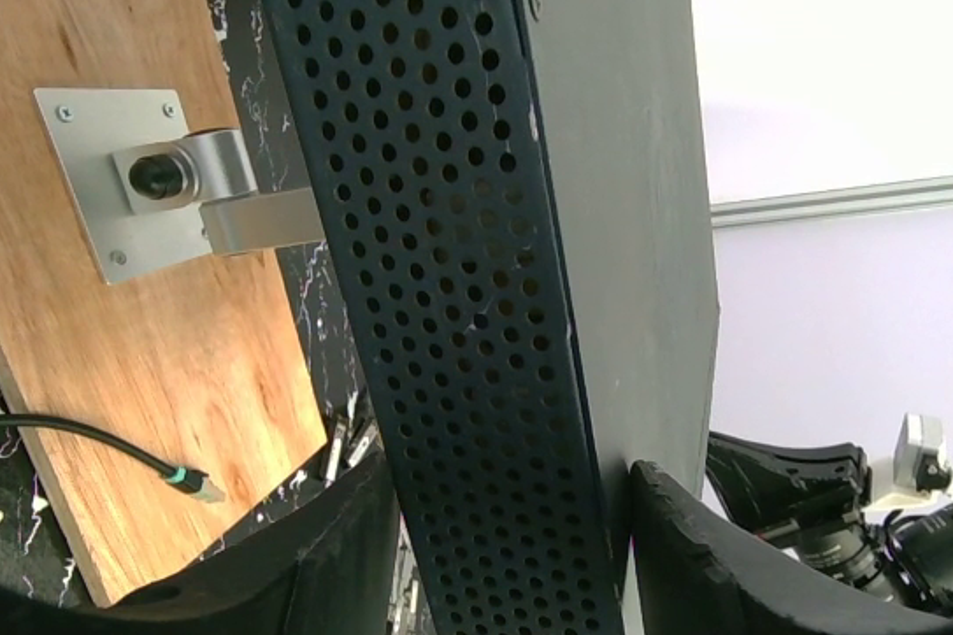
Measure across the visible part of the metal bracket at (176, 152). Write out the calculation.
Actual size: about 9.9 cm
Endpoints: (164, 90), (198, 255)
Size in the image = sqrt((198 - 164)^2 + (255 - 90)^2) = 168 px
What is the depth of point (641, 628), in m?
0.116
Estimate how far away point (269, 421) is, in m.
0.492
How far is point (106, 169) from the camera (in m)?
0.367
